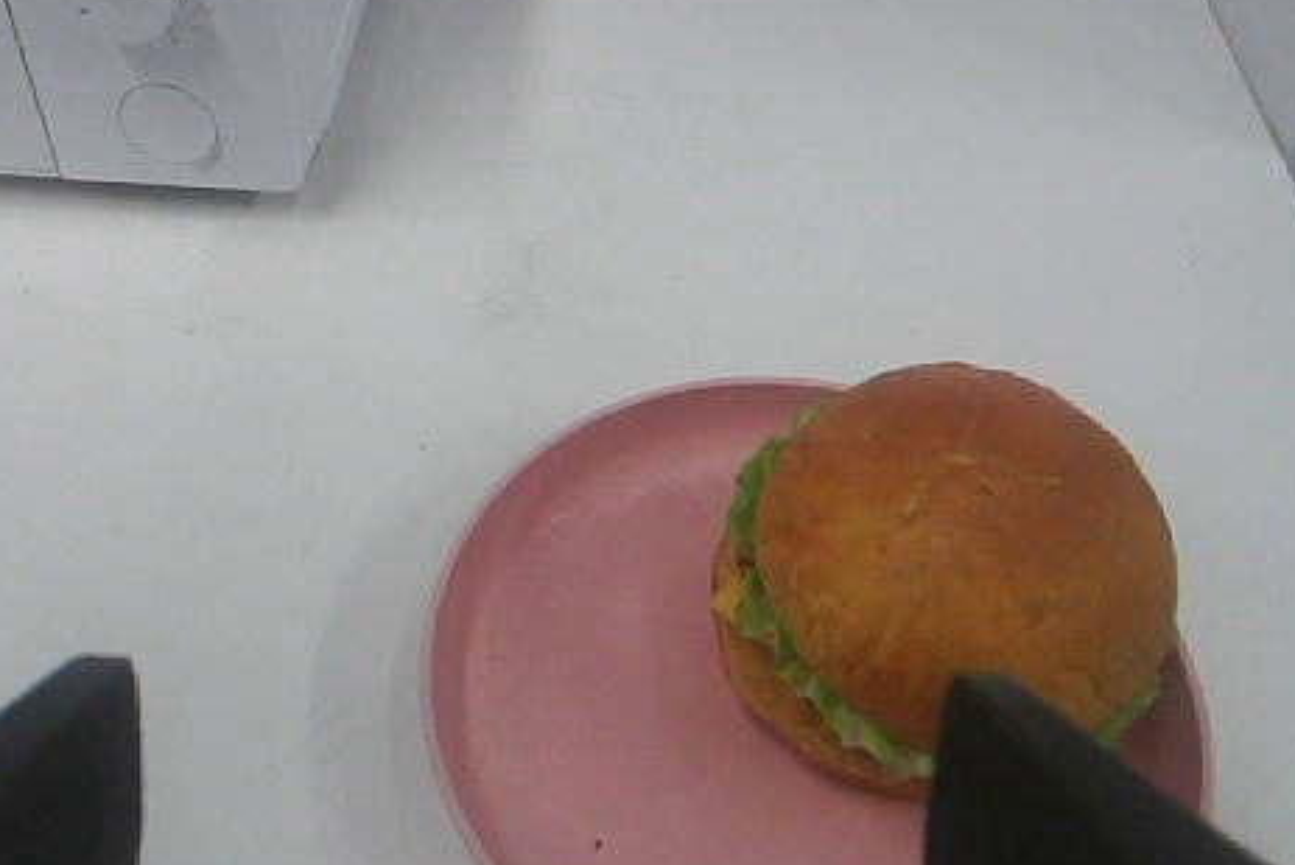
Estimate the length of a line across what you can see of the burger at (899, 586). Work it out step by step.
True size ~ 11.3 cm
Edge pixels: (720, 639), (1163, 510)
Apparent size = sqrt((1163 - 720)**2 + (639 - 510)**2) = 461 px
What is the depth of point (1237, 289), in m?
0.513
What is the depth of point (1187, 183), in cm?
55.5
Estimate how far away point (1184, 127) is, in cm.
57.8
